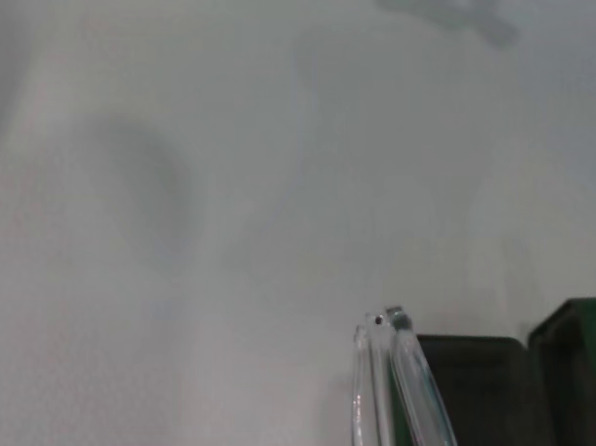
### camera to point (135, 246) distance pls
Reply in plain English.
Looks like 280 mm.

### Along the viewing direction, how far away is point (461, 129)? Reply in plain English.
Depth: 349 mm.

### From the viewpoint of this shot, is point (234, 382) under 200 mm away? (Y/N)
N

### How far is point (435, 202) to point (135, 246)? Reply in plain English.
roughly 159 mm

